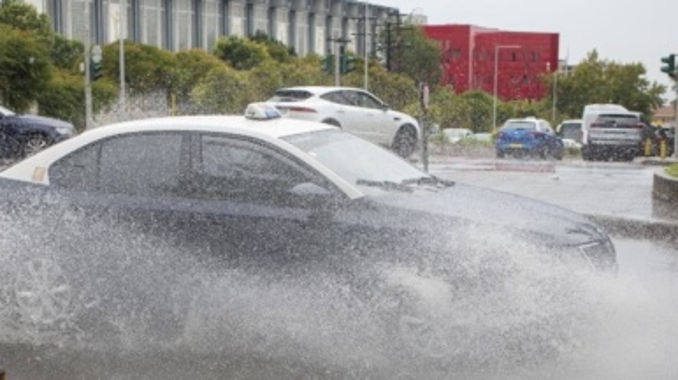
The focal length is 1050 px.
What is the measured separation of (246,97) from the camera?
4519 centimetres

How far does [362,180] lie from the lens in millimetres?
6851

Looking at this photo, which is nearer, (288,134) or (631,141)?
(288,134)

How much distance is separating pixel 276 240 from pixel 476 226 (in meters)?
1.22

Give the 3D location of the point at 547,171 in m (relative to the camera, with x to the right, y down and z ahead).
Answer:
(4.69, -0.42, 24.24)

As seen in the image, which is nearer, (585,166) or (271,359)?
(271,359)

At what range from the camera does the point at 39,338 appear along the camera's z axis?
22.5ft

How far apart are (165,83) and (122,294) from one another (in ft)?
181

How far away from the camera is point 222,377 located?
6.01 metres

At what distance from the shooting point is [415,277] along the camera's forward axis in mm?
6273

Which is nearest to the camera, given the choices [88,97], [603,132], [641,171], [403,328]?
[403,328]

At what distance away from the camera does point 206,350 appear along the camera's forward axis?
6.53m

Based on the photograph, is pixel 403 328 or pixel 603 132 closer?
pixel 403 328

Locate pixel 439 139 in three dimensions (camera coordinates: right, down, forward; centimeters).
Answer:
(365, -183, 3852)

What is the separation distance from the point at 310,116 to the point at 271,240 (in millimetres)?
15169

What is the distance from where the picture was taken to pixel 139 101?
192 feet

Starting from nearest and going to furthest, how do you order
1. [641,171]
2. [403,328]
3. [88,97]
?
[403,328] → [641,171] → [88,97]

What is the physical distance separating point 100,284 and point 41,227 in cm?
58

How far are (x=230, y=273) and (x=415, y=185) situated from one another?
147cm

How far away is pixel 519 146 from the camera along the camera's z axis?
114 ft

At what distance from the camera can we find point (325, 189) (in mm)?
6564

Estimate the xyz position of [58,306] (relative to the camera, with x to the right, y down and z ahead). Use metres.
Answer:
(-1.89, 0.79, 6.97)

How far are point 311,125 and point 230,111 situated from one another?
37639mm
